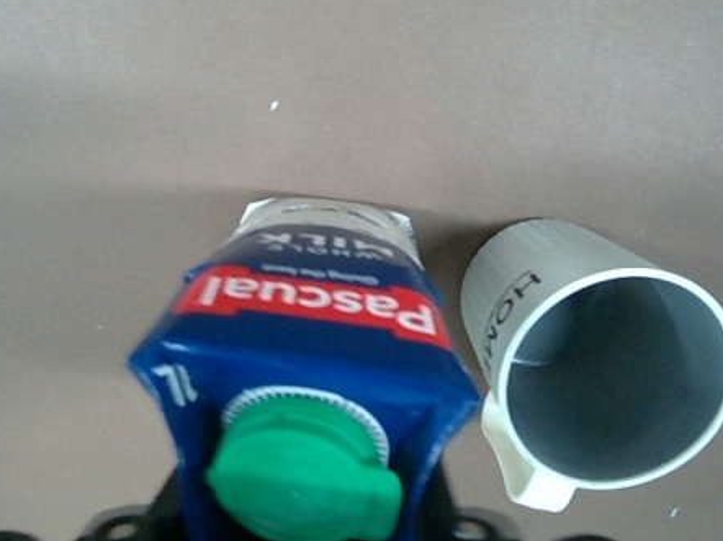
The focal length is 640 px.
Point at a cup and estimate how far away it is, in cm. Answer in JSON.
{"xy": [592, 355], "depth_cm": 28.9}
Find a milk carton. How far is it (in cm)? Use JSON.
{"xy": [309, 355], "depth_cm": 11.8}
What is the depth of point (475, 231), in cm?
29.5
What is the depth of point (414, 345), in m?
0.128
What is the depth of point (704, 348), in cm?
22.0
